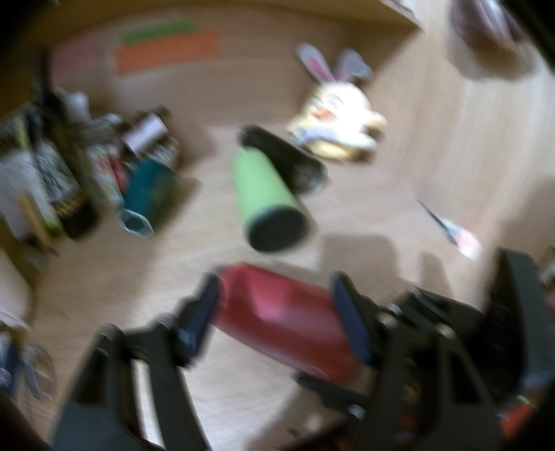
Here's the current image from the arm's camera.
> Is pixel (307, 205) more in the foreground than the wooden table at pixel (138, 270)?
No
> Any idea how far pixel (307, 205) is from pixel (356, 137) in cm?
Roughly 18 centimeters
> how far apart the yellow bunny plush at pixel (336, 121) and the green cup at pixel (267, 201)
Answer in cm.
Roughly 27 centimeters
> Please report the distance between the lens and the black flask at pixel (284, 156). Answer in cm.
Roughly 32 centimeters
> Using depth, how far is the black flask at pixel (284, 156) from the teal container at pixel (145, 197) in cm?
Roughly 21 centimeters
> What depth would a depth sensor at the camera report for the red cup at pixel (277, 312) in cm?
Roughly 12 centimeters
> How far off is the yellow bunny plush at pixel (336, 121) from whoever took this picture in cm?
Roughly 37 centimeters
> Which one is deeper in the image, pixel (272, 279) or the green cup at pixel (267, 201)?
The green cup at pixel (267, 201)
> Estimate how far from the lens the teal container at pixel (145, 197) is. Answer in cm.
Roughly 22 centimeters
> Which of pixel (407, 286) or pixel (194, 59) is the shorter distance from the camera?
Pixel (407, 286)
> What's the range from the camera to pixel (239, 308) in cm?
Roughly 13 centimeters
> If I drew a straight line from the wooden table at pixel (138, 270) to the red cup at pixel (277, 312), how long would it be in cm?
Roughly 18 centimeters
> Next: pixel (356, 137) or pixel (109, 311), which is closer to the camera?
Pixel (109, 311)
